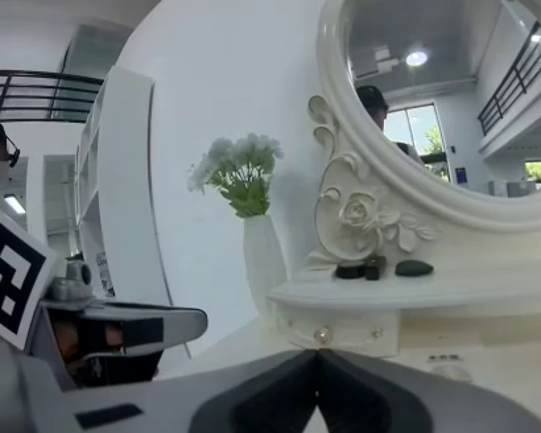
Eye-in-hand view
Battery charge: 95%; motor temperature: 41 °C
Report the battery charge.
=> 95%
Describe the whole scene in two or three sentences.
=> A white vanity with a carved frame around a large mirror stands against a pale wall, with a few small dark objects on its ledge and a drawer below. Beside it is a white vase of pale flowers with green stems, and the mirror reflects a person in a dark cap, a window and a railing. Parts of grippers show along the bottom and left, next to a black-and-white square marker.
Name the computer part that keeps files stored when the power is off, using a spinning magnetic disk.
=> Hard disk drive
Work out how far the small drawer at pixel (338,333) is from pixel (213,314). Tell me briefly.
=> It comes to 23.5 inches.
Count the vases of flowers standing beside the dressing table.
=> One
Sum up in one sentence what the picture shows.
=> It's a gripper's view of an ornate white dressing table with a mirror, next to a vase of flowers in a bright room.
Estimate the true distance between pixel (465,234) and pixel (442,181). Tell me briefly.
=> That's roughly 3.4 inches.
